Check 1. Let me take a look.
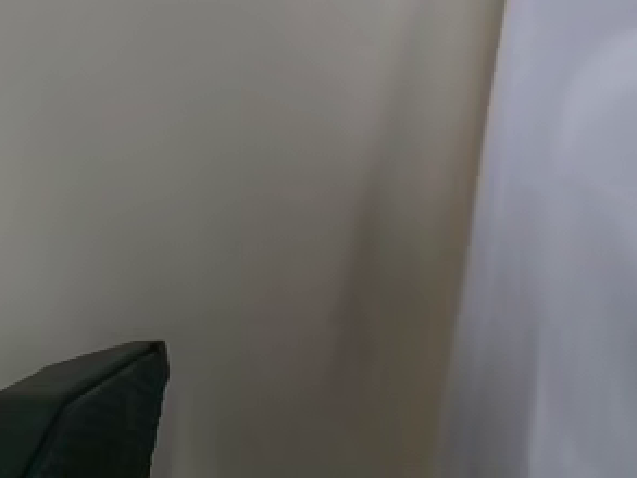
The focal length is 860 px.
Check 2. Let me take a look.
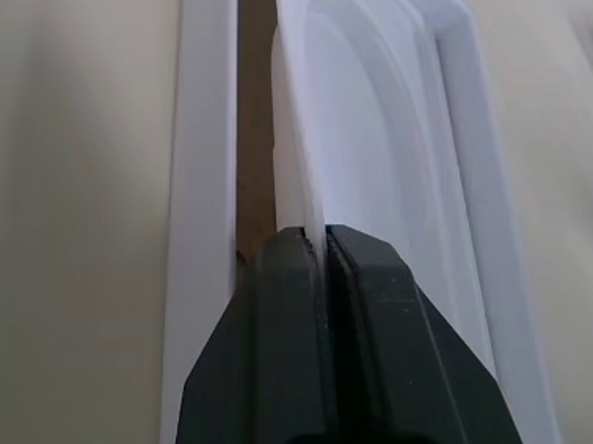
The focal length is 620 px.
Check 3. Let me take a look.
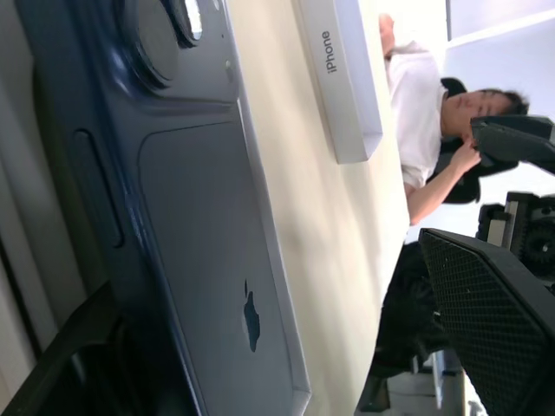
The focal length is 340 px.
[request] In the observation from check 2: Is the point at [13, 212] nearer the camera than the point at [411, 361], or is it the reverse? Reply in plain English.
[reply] Weighing the point at [13, 212] against the point at [411, 361] for camera distance, the nearer is the point at [411, 361].
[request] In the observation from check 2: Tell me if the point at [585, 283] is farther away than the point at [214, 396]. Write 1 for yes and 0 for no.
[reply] 1
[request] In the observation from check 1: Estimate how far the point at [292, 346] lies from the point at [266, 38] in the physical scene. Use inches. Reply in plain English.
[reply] Measured in 3D, the distance from the point at [266, 38] to the point at [292, 346] is 2.1 in.
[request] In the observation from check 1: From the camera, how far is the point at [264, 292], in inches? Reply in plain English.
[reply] The camera depth at the point at [264, 292] is 4.7 in.
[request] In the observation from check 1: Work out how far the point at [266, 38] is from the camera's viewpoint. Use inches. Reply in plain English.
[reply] The range from the camera to the point at [266, 38] is 5.5 in.
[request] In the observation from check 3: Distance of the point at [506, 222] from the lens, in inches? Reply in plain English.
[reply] The image puts the point at [506, 222] at a depth of 7.1 in.
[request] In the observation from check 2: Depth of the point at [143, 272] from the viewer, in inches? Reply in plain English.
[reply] The depth of the point at [143, 272] is 4.2 in.
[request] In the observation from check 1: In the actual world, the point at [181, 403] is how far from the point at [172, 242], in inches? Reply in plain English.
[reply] The Euclidean distance from the point at [181, 403] to the point at [172, 242] measures 0.9 in.
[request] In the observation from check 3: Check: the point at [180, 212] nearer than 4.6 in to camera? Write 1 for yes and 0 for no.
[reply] 1
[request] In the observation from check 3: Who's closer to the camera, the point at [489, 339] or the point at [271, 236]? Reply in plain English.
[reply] Of the point at [271, 236] and the point at [489, 339], the one nearer the lens is the point at [489, 339].
